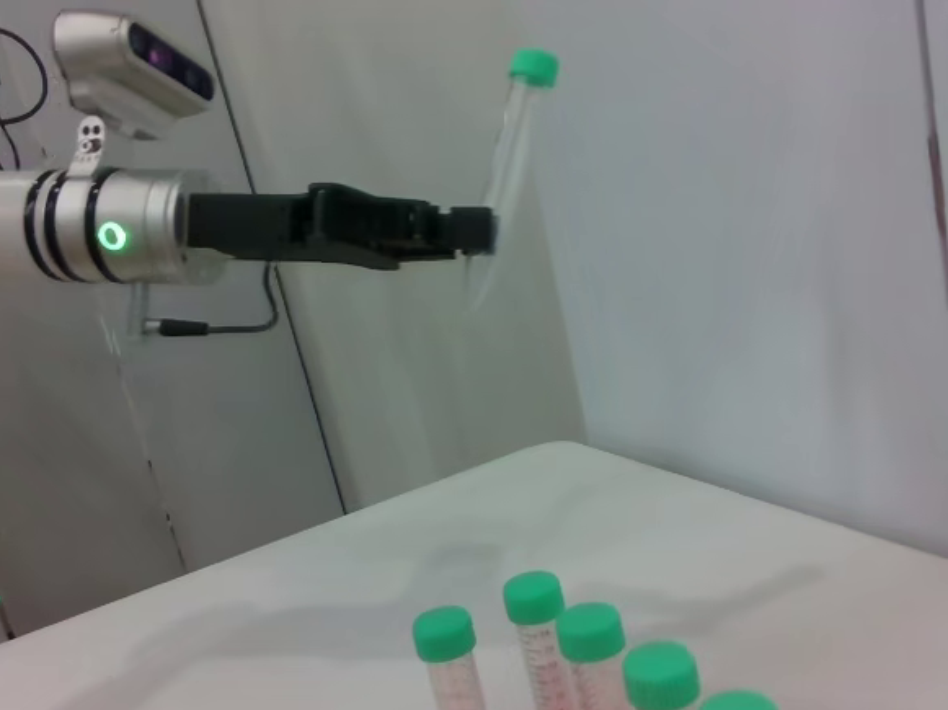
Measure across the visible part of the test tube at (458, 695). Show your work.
Physical size ~ 1.6 cm
Endpoints: (436, 700), (482, 691)
Apparent size = sqrt((482 - 436)**2 + (700 - 691)**2) = 47 px
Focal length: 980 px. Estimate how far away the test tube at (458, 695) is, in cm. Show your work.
Distance from the camera = focal length * physical size / apparent size = 980 * 1.6 / 47 = 33.4 cm
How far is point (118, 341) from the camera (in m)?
1.97
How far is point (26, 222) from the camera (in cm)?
43.2
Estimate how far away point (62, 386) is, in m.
1.95
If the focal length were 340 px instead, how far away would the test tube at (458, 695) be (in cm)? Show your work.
Distance from the camera = focal length * physical size / apparent size = 340 * 1.6 / 47 = 11.6 cm
